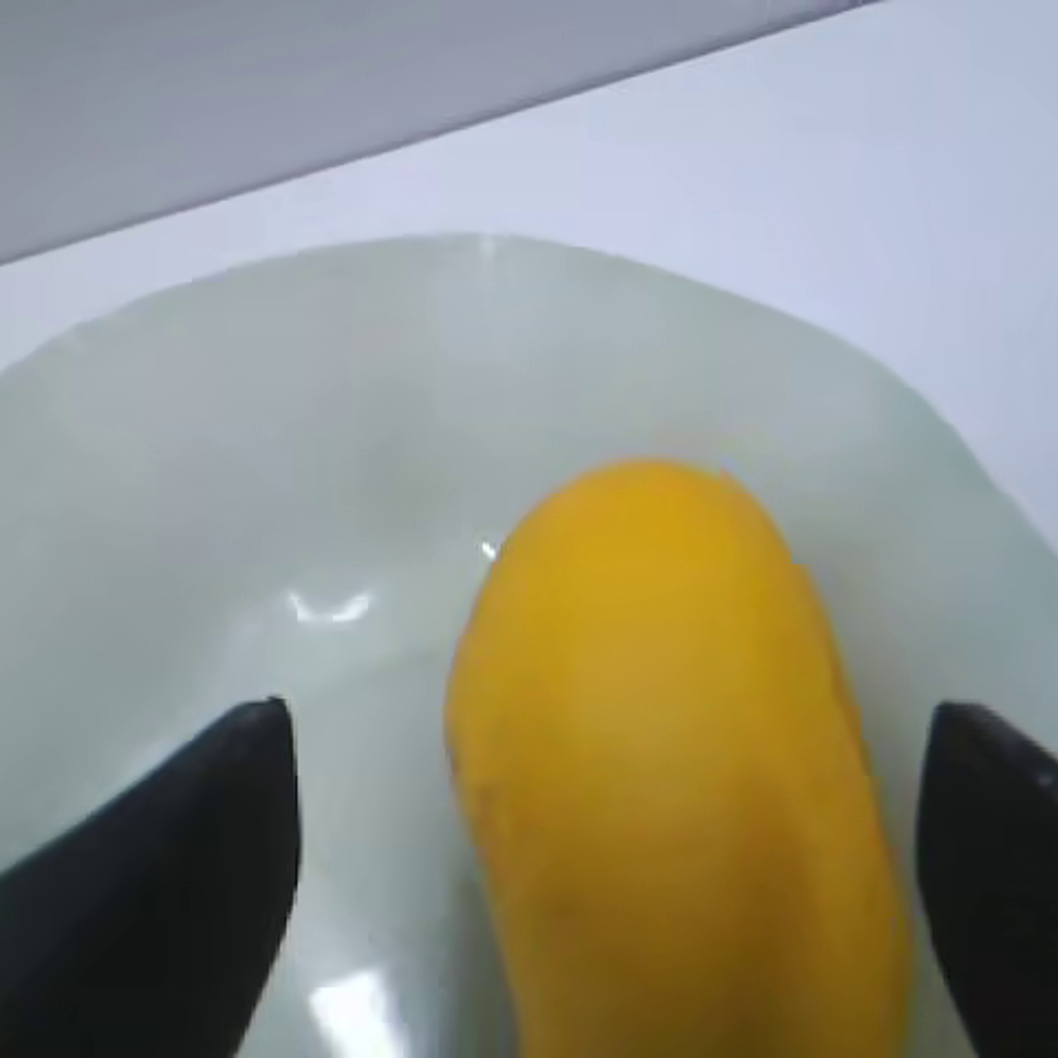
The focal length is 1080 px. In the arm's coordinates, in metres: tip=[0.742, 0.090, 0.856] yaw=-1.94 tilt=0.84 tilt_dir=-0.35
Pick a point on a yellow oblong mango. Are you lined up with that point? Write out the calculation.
Yellow oblong mango: pixel (664, 787)
Spot straight below the gripper: (603, 850)
Error right in the picture ≈ 0.009 m
Error up in the picture ≈ 0.008 m
Picture right, in the arm's axes = (cos(yaw), sin(yaw)) = (cos(-1.94), sin(-1.94)) = (-0.361, -0.933)
Picture up, in the arm's axes = (-sin(yaw), cos(yaw)) = (0.933, -0.361)
Move = error right × picture right + error up × picture up = 0.009 × (-0.361, -0.933) + 0.008 × (0.933, -0.361) = (0.004, -0.011) m
Goal = tip + move = (0.742, 0.090) + (0.004, -0.011) = (0.746, 0.079) m
Distance to move = √(0.004² + (-0.011)²) = 0.012 m
Lined up (within 0.02 m)? 0.012 < 0.02, so yes
